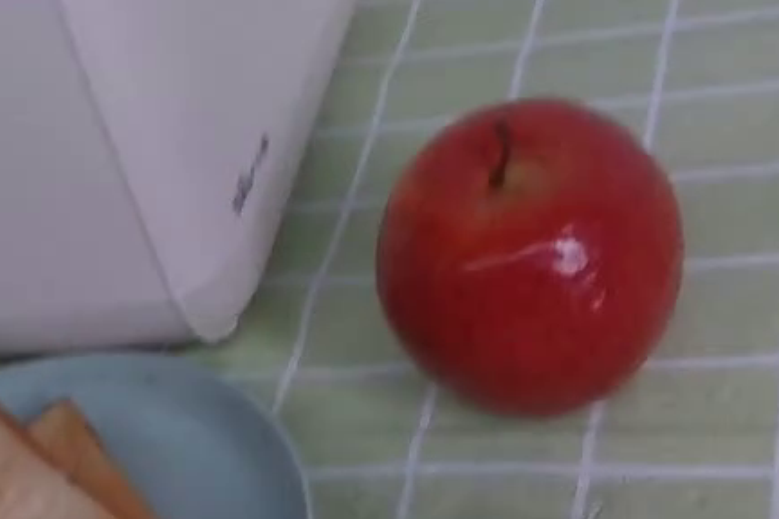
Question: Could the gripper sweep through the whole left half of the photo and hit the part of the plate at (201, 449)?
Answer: yes

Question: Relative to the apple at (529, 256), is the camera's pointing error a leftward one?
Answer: yes

